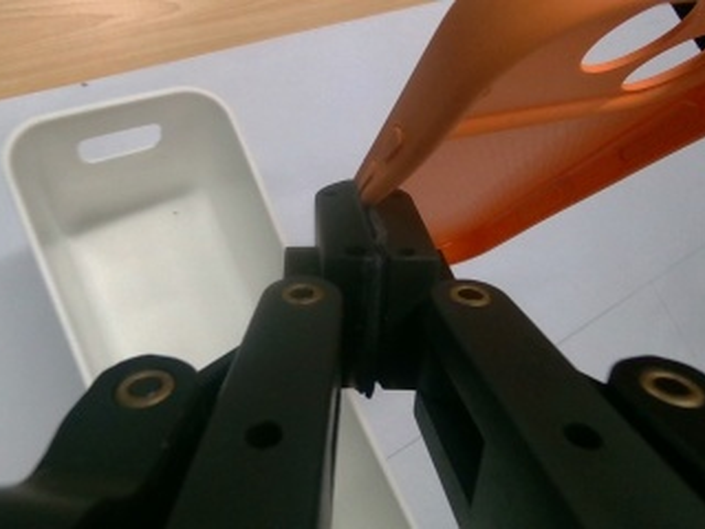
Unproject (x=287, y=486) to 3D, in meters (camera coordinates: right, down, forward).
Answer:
(-0.007, 0.022, 0.047)

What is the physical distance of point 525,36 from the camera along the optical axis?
0.248 ft

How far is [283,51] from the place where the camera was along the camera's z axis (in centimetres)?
35.0

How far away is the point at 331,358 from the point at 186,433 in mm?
21

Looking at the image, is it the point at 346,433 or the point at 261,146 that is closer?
the point at 346,433

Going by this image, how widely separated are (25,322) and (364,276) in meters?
0.239

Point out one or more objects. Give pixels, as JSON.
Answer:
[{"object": "case", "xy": [567, 122]}]

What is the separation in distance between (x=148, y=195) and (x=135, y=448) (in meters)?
0.253

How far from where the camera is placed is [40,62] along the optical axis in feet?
0.997

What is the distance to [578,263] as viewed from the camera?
0.394 m

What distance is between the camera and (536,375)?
6.4 centimetres

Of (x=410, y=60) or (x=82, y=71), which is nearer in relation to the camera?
(x=82, y=71)

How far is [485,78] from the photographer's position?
0.081 m

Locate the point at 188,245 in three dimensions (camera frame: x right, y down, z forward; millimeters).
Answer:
(-100, -11, 286)

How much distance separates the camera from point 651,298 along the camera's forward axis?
0.412 meters

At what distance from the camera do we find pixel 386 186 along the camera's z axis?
111mm

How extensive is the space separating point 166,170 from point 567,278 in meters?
0.307

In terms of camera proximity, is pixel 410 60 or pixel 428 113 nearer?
pixel 428 113
